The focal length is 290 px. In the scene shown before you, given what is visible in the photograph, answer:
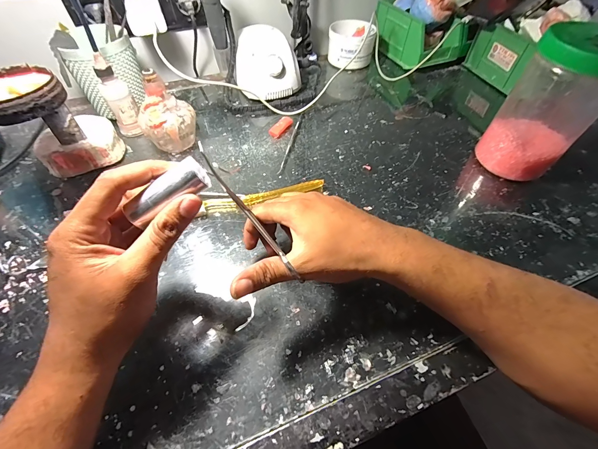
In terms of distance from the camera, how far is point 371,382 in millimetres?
245

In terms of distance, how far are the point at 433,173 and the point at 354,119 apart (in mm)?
160

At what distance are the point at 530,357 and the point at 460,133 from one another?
359mm

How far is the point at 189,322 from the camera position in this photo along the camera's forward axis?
27.2 cm

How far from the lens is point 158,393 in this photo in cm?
23.5

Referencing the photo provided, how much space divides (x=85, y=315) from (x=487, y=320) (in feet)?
0.91

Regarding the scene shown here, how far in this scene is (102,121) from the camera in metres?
0.40

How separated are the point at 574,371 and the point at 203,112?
546 millimetres

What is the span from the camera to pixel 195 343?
0.26 metres

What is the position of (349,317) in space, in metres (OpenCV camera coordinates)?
(0.049, 0.089, 0.277)

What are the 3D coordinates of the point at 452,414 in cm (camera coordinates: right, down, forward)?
(25.8, 32.0, 48.2)

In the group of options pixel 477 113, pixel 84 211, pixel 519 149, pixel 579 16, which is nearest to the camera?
pixel 84 211

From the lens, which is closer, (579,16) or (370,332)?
(370,332)

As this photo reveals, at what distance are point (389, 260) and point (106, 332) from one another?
20.1 cm

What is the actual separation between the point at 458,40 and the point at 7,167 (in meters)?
0.79

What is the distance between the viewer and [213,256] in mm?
318

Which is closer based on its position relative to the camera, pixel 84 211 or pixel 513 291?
pixel 84 211

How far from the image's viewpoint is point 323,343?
0.861 ft

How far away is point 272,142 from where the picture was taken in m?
0.44

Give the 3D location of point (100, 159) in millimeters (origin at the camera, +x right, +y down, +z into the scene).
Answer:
(-270, -89, 391)

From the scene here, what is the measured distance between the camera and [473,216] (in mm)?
354

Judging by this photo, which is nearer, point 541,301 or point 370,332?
point 541,301

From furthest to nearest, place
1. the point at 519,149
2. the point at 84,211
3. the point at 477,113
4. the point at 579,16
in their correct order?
the point at 477,113 → the point at 579,16 → the point at 519,149 → the point at 84,211
